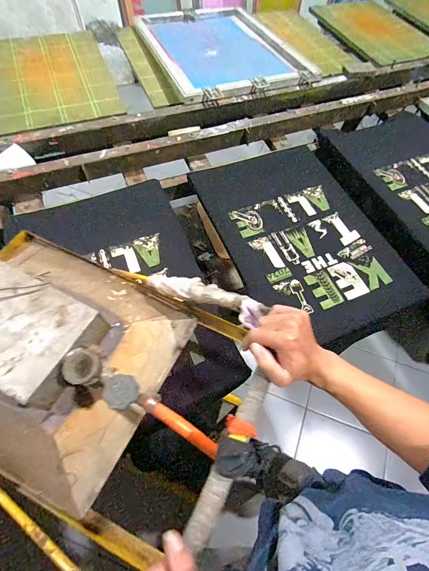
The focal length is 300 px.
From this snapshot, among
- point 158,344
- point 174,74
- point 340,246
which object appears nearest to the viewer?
point 158,344

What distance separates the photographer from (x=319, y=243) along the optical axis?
2.446ft

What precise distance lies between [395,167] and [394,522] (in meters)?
0.938

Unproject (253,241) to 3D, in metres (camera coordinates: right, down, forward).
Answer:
(0.102, -0.112, 0.750)

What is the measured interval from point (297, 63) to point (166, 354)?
1101 millimetres

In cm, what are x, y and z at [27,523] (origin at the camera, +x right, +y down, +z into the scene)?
(-22.9, 29.6, 37.8)

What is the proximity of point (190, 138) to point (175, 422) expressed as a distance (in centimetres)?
79.8

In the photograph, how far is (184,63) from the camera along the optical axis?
1279mm

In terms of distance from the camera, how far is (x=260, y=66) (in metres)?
1.176

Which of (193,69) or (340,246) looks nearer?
(340,246)

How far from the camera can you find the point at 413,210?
0.823 meters

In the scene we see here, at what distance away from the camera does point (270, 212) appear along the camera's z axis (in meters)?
0.793

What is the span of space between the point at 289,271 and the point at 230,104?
24.59 inches

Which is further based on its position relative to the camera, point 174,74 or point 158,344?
point 174,74

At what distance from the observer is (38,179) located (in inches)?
32.15

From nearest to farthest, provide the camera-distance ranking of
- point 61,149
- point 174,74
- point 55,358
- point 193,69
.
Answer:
point 55,358
point 61,149
point 174,74
point 193,69

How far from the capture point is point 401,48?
119.1 centimetres

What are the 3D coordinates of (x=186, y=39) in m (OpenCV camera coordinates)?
(-0.115, -1.051, 1.290)

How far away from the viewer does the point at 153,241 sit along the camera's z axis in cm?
74.8

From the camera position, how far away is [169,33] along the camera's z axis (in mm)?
1286

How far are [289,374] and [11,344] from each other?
38.1cm

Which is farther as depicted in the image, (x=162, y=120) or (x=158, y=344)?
(x=162, y=120)

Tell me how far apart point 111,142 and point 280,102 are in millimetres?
586
